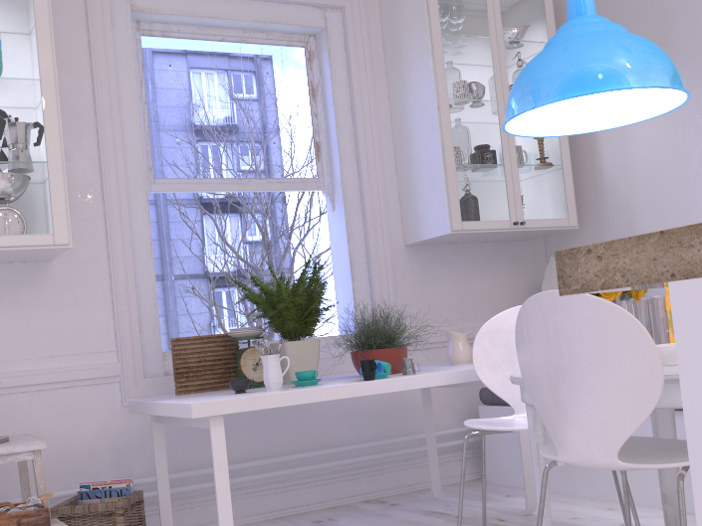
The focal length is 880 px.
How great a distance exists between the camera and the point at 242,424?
13.2ft

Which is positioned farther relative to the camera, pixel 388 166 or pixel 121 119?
pixel 388 166

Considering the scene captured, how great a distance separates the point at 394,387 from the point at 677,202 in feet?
6.18

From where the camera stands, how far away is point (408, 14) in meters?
4.48

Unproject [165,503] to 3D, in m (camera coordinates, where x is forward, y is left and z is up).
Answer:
(3.45, 0.74, -0.96)

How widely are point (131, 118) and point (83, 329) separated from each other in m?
0.99

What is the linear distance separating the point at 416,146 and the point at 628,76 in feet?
6.22

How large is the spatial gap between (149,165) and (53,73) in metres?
0.79

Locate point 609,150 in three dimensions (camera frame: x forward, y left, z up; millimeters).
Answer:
(4651, -1316, 570)

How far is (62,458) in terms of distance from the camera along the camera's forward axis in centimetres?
358

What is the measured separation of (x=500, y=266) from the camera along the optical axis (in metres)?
4.89

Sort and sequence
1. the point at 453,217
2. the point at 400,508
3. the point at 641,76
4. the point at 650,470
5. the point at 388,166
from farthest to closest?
the point at 388,166 > the point at 453,217 > the point at 400,508 > the point at 650,470 > the point at 641,76

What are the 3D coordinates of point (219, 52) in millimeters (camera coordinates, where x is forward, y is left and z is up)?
(4359, 647, 1035)

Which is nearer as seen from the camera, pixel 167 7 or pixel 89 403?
pixel 89 403

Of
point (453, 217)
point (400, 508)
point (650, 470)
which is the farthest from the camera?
point (453, 217)

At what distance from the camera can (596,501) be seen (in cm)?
374

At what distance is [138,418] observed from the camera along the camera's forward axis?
3.77 meters

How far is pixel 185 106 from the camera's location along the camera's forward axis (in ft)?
13.9

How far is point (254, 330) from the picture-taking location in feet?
11.7

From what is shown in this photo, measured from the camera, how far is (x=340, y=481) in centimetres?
421

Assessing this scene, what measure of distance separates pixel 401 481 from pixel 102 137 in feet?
7.18

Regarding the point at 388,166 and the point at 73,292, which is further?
the point at 388,166

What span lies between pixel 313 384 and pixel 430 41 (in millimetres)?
1926
